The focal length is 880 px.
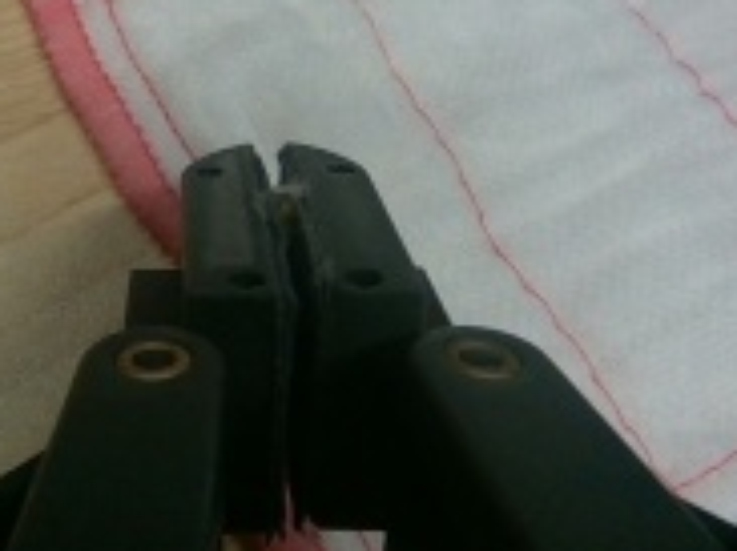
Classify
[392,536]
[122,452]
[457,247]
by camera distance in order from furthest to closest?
1. [457,247]
2. [392,536]
3. [122,452]

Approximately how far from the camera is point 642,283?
0.435 feet

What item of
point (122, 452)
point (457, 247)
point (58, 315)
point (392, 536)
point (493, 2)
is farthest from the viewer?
point (493, 2)

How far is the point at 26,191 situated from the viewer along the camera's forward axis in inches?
4.30

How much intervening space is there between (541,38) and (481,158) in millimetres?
28

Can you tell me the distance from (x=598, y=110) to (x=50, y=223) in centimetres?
8.6

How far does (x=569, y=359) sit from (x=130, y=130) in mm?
66

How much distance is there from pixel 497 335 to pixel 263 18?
7.5 centimetres

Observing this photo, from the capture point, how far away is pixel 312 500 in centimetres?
8.3

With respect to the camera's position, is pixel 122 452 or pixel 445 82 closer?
pixel 122 452

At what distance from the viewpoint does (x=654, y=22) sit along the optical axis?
0.157 metres

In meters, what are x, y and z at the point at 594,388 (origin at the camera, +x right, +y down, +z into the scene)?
(0.028, 0.014, 0.123)

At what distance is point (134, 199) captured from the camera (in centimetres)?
11.3

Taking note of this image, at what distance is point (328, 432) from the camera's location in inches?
3.16

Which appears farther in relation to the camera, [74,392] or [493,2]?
[493,2]

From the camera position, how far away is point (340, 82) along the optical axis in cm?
13.2

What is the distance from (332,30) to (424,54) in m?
0.015

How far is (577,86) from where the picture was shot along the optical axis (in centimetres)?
14.5

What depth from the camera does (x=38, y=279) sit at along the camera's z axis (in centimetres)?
10.5

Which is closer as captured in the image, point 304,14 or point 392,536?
point 392,536

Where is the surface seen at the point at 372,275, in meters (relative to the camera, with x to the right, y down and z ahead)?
(0.000, 0.000, 0.080)

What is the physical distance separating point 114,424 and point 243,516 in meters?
0.022

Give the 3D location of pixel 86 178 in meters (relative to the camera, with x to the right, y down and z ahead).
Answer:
(-0.038, -0.013, 0.112)
